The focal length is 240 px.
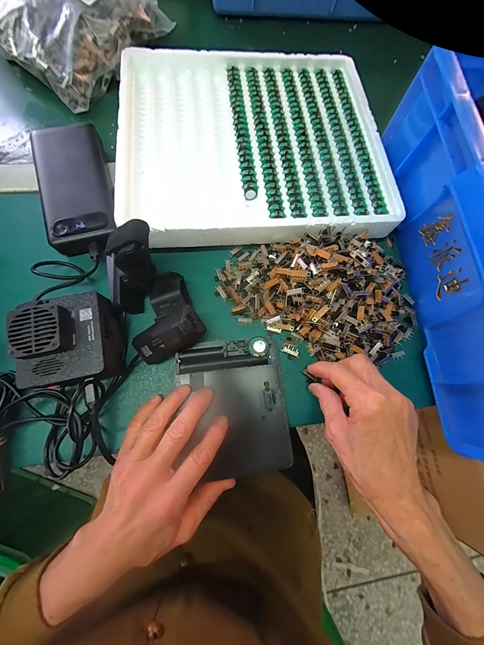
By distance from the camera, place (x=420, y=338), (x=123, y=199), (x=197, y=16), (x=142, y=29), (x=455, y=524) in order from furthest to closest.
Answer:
(x=455, y=524), (x=197, y=16), (x=142, y=29), (x=420, y=338), (x=123, y=199)

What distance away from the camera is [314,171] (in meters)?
0.29

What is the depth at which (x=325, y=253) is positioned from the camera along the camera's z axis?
0.809 feet

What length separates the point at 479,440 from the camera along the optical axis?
0.740ft

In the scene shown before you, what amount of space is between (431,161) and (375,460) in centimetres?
29.7

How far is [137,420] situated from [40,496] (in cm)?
92.7

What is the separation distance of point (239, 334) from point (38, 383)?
183mm

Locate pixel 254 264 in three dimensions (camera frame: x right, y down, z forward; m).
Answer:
(0.015, -0.067, 0.281)

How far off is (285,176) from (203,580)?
45.1 cm

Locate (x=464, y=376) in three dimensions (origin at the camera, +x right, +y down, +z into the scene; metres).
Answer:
(0.216, 0.052, 0.236)

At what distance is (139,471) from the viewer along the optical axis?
200 mm

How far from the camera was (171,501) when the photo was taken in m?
0.19

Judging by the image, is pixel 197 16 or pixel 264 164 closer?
pixel 264 164

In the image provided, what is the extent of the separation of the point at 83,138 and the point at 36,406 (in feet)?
0.98

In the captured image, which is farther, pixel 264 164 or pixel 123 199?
pixel 264 164

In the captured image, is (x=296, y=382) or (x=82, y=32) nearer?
(x=296, y=382)

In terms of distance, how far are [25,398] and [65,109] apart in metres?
0.38

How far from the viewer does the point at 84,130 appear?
287 millimetres

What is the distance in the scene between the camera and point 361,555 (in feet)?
2.87

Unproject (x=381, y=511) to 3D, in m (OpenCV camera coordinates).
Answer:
(0.100, 0.135, 0.173)

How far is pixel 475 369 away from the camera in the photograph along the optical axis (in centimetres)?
22.5

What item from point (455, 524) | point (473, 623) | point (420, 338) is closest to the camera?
point (473, 623)

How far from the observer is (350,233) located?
0.916 ft
